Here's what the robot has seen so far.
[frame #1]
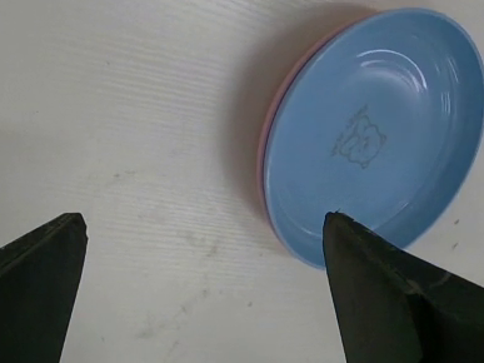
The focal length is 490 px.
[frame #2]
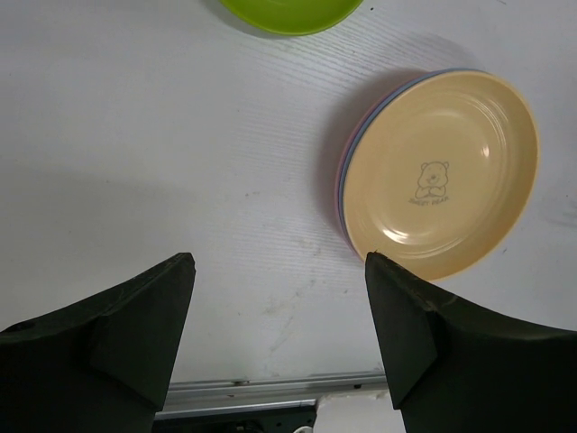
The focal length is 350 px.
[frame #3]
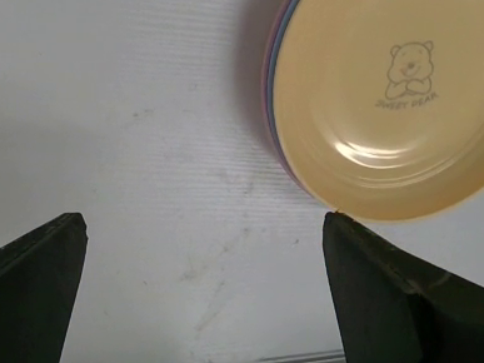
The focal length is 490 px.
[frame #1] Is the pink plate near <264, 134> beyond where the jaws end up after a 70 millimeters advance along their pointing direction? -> Yes.
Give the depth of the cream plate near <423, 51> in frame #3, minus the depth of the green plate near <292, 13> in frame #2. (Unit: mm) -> 64 millimeters.
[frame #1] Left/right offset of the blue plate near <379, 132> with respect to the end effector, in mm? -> Right 128 millimeters.
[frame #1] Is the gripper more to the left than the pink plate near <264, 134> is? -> Yes.
